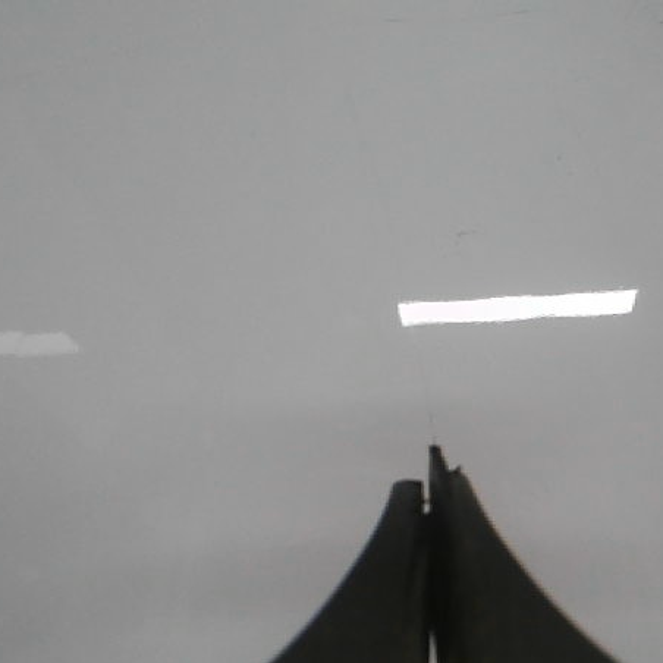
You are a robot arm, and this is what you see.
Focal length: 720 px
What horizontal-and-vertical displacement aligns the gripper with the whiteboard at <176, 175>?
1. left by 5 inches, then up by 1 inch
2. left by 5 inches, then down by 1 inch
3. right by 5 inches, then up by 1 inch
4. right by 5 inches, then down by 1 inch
1.

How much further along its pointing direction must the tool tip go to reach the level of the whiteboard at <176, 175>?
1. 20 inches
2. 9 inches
2.

